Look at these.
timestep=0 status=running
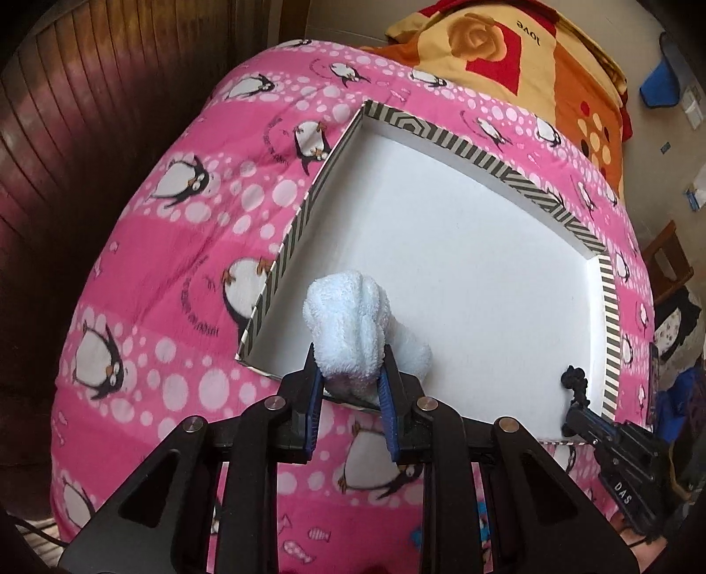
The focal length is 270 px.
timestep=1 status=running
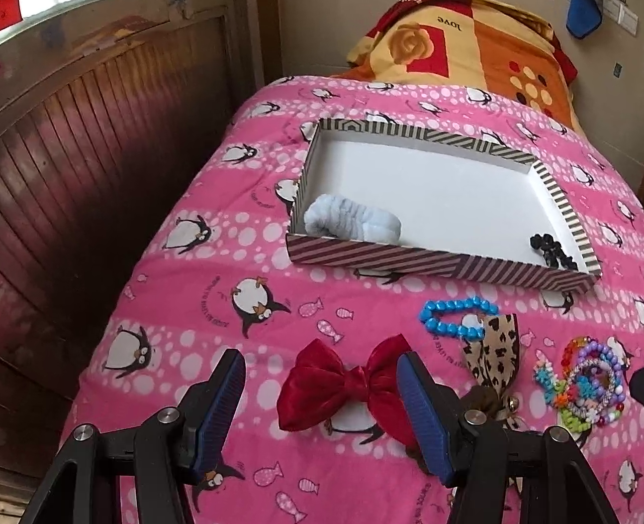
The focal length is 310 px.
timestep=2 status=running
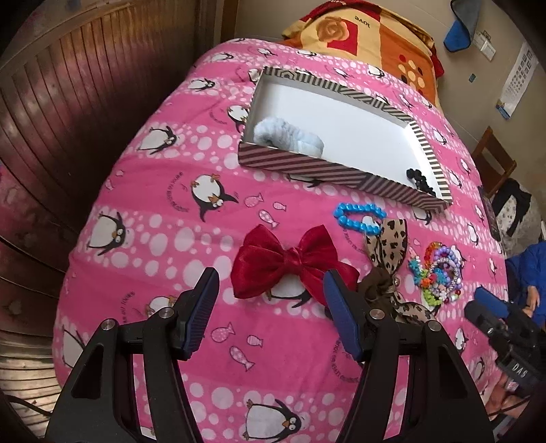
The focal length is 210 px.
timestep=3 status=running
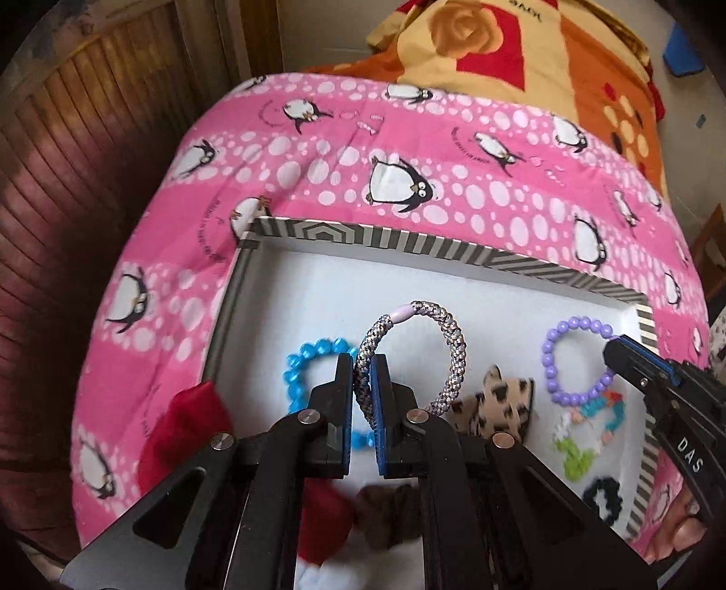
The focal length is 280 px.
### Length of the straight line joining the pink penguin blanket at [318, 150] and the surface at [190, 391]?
19.9 cm

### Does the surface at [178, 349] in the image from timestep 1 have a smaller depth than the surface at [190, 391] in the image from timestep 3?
No

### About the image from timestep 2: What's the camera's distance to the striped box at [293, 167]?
22.6 cm

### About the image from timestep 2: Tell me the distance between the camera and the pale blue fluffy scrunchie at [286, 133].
21.4 cm

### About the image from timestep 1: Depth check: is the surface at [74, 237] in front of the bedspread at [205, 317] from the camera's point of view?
No

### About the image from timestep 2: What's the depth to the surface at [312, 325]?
17.1 cm

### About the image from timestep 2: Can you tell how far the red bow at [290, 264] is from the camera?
17.2 cm

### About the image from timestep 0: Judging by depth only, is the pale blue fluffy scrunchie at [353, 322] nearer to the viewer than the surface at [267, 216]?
Yes

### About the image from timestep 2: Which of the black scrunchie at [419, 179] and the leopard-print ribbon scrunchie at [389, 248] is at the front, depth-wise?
The leopard-print ribbon scrunchie

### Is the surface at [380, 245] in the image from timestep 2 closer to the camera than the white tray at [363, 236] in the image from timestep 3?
No

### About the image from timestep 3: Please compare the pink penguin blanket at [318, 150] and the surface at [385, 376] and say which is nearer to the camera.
The surface at [385, 376]

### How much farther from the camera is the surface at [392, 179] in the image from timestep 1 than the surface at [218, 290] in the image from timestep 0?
20.2 cm

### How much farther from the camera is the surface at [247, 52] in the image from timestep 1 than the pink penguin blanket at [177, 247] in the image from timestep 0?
48.7 cm

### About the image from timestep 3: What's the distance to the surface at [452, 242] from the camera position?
15.2 cm

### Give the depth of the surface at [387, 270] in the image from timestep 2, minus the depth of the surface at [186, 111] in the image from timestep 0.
-13.0 cm

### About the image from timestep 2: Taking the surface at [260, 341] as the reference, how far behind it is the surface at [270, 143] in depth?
5.3 cm

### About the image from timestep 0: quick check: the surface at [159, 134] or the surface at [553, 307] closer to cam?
The surface at [553, 307]

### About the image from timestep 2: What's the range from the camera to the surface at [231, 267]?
18.2 cm

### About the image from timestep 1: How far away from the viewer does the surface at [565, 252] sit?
28.7 cm

